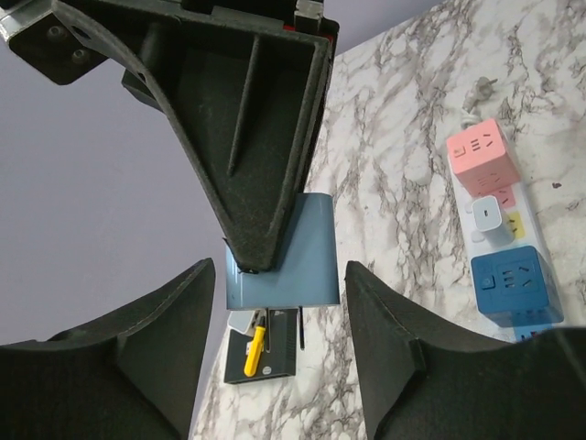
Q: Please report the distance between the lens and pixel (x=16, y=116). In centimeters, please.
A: approximately 53.5 centimeters
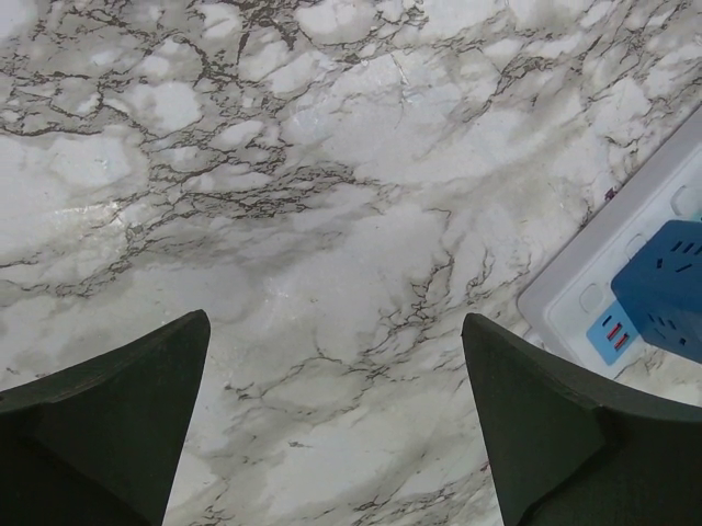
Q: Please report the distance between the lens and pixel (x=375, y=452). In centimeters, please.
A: approximately 26.9 centimeters
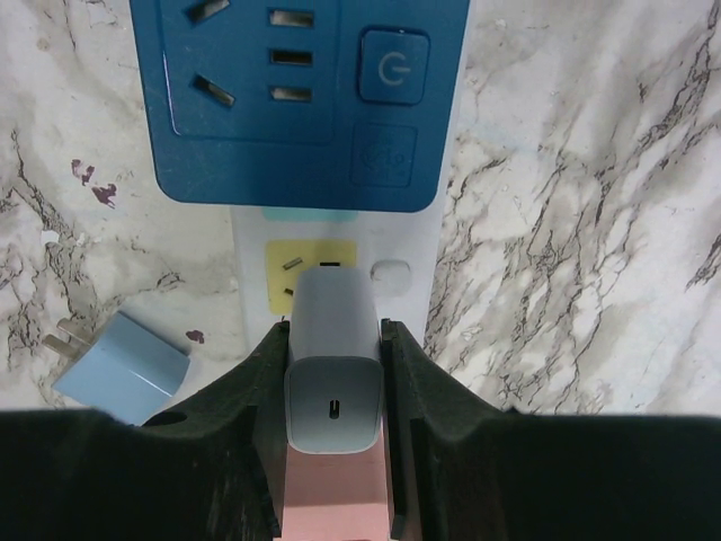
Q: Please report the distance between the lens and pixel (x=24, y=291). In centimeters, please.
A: approximately 19.9 centimeters
